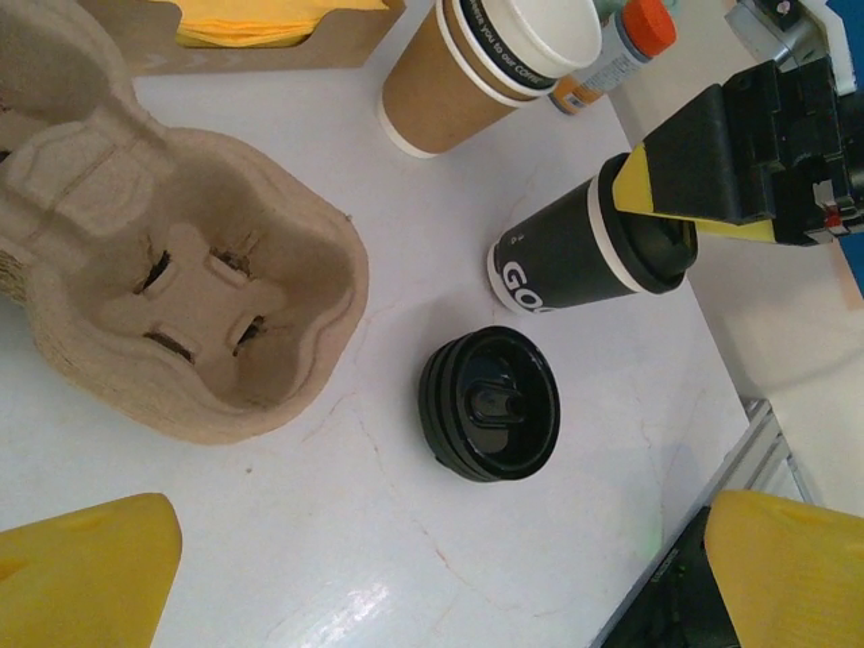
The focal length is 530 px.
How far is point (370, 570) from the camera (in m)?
0.282
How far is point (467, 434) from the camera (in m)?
0.288
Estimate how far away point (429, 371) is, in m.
0.310
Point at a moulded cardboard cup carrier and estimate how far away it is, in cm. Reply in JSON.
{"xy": [176, 297], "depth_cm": 21.9}
